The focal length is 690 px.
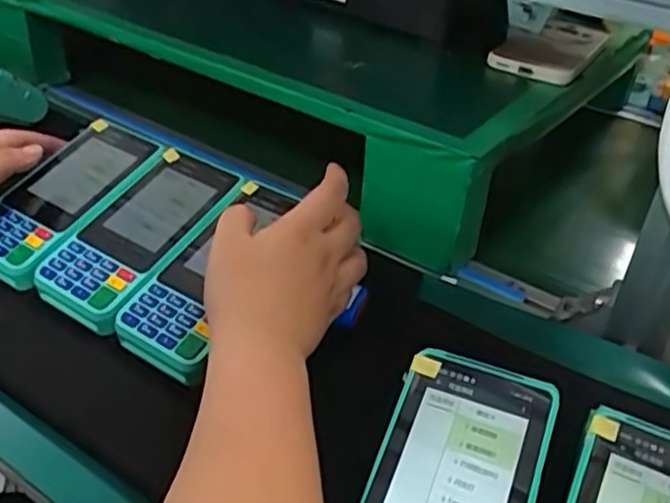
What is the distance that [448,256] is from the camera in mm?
529

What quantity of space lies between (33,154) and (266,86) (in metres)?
0.183

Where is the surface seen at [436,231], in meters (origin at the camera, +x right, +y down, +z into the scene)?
(0.078, -0.015, 0.522)

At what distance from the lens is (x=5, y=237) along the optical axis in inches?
18.83

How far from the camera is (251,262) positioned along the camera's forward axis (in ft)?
1.250

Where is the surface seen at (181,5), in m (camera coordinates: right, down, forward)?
(-0.186, -0.299, 0.840)

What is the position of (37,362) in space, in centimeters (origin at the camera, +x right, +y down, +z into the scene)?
(-17.8, 6.7, 41.9)

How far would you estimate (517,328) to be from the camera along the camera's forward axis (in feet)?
1.587

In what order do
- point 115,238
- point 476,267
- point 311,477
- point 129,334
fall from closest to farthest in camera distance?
1. point 311,477
2. point 129,334
3. point 115,238
4. point 476,267

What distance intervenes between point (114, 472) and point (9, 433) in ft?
0.226

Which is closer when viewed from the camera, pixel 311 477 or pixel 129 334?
pixel 311 477

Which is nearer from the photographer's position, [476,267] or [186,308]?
[186,308]

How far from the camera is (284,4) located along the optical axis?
73.2 cm

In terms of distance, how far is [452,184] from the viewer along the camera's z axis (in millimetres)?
489

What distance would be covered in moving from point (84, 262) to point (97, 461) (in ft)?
0.463

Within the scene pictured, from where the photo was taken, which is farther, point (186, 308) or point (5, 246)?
point (5, 246)

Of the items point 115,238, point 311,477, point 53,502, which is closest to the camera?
point 311,477

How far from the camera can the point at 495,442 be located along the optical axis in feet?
1.066

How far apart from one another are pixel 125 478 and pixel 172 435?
3.2cm

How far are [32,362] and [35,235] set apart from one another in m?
0.099

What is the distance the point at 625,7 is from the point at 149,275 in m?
0.372

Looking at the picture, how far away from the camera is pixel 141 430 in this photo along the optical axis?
384 mm

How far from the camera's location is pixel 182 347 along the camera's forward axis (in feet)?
1.336
